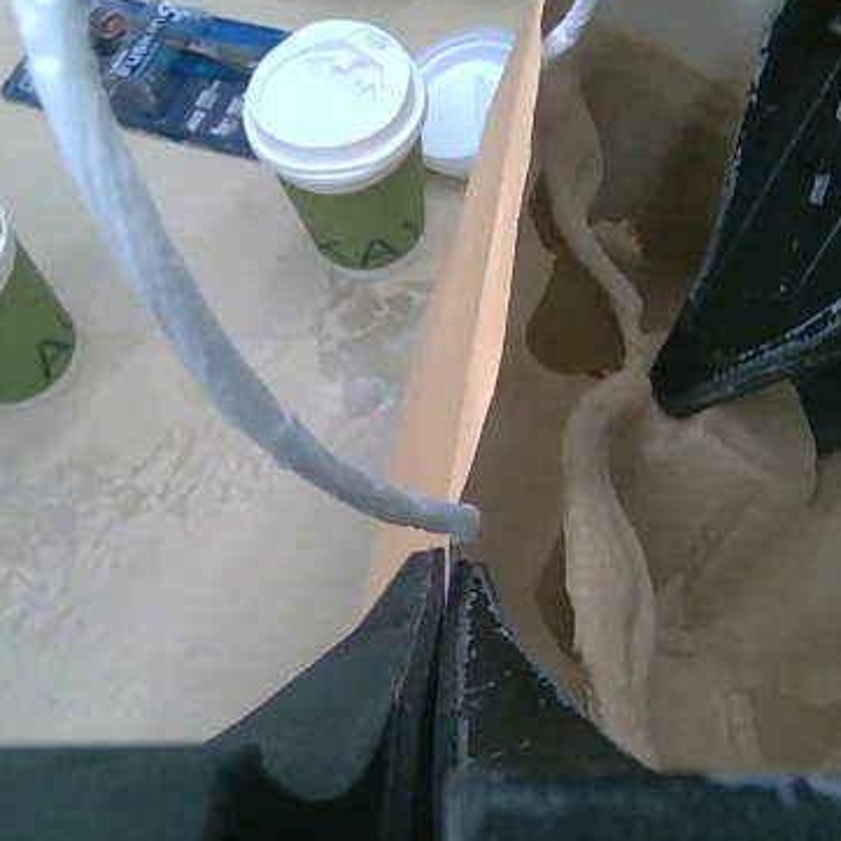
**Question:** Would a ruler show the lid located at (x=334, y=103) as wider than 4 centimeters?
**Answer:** yep

